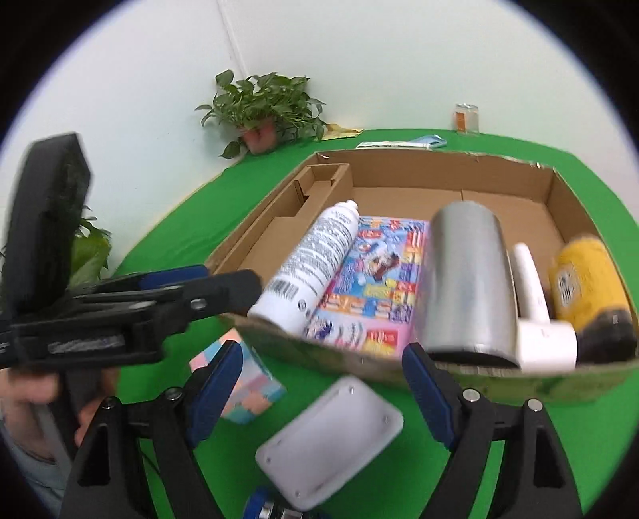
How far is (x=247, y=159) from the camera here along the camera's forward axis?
35.70 inches

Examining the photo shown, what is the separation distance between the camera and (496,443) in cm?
12.0

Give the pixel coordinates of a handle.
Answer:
(535,304)

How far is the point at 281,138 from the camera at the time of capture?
0.923 m

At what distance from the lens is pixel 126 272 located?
48.6 cm

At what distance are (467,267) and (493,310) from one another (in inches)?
1.52

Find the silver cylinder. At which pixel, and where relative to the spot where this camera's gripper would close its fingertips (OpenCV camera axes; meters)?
(467, 280), offset (0.098, -0.032, 0.013)

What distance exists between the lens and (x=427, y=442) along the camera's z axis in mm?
143

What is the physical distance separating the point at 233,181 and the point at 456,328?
0.772 metres

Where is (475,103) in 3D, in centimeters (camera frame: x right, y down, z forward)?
(55.5, -60.6, 57.9)

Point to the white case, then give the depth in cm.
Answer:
[332, 439], 14.7 cm

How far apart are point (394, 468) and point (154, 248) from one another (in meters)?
0.658

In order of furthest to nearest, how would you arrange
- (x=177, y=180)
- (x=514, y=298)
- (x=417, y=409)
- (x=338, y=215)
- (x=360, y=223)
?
(x=177, y=180), (x=360, y=223), (x=338, y=215), (x=417, y=409), (x=514, y=298)

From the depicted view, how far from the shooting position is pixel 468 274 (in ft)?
0.476

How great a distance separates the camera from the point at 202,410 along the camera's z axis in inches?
2.57

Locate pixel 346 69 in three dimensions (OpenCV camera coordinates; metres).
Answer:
(0.100, -0.769, 0.679)

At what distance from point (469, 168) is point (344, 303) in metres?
0.324

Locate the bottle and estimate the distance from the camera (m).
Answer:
[316, 260], 0.212 m

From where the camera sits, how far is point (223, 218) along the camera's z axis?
0.520 meters

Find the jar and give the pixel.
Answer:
(587, 288)

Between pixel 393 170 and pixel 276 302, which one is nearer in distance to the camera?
pixel 276 302

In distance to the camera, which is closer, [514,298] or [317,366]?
[514,298]
